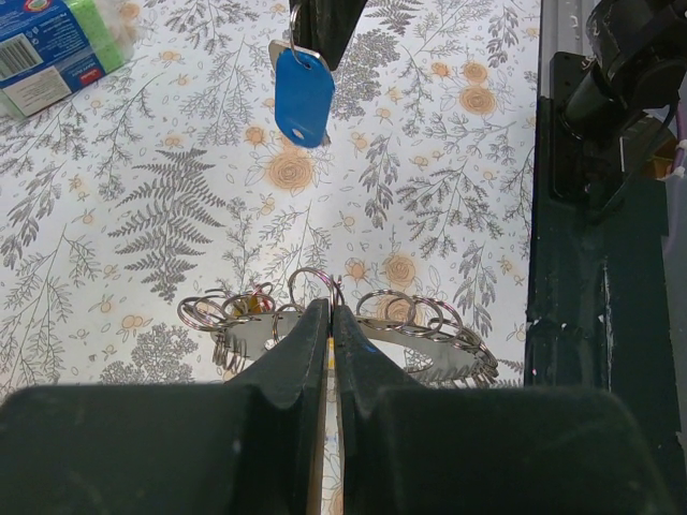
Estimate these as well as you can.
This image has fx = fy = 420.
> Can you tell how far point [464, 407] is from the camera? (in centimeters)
3.2 centimeters.
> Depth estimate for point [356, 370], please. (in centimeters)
8.7 centimeters.
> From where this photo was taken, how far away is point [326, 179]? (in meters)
0.405 meters.
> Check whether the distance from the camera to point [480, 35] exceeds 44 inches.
No.
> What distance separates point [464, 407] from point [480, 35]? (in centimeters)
56.2 centimeters.
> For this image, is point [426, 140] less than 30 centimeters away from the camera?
No.
